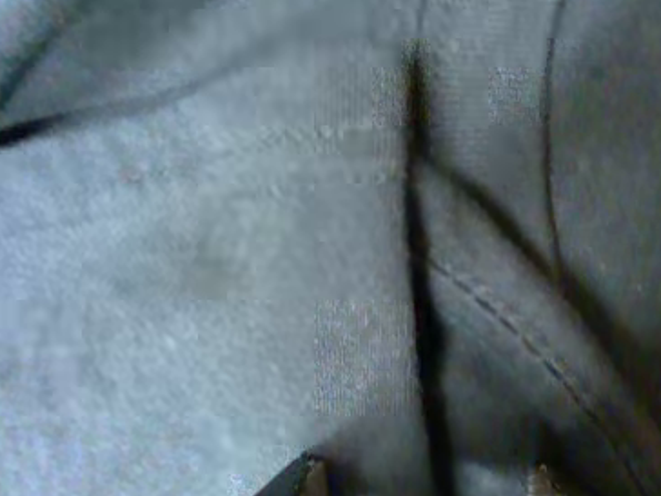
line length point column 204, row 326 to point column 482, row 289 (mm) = 52
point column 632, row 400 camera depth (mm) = 79
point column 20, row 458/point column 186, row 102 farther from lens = point column 20, row 458
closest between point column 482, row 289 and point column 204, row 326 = point column 482, row 289
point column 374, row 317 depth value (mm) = 94
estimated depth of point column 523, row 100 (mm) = 85
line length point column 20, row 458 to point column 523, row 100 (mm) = 128
